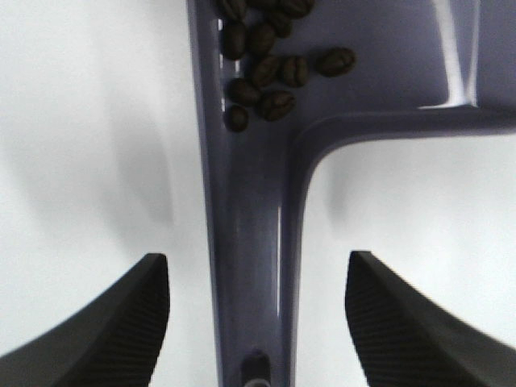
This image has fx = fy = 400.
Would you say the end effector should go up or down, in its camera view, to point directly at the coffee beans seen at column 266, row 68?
Up
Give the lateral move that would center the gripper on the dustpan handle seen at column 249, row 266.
0.1 inches left
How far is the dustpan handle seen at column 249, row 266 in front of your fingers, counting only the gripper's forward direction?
Approx. 2.1 inches
